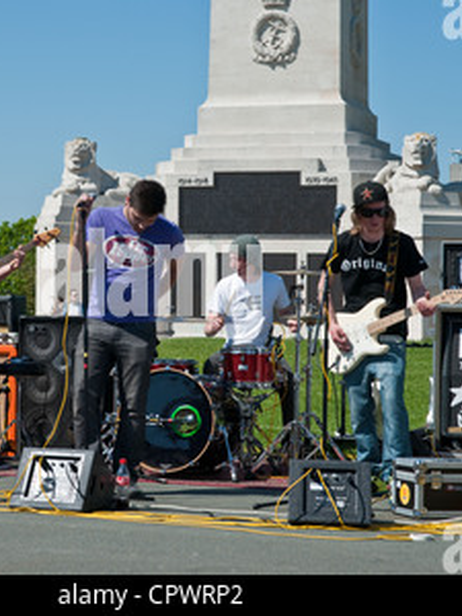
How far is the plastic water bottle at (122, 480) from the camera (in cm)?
843.4
